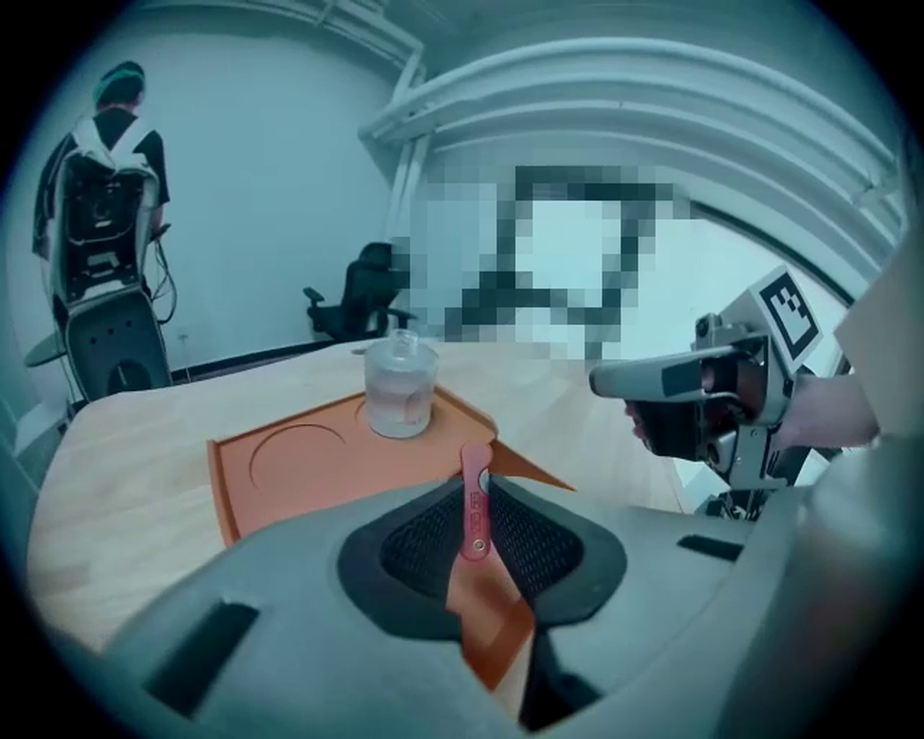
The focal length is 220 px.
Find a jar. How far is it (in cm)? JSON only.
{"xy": [400, 384], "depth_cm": 17.1}
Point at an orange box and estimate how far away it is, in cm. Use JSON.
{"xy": [289, 471], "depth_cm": 13.4}
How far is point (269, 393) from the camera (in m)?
0.287
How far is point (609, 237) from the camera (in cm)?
110.2
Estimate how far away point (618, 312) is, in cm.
116.8
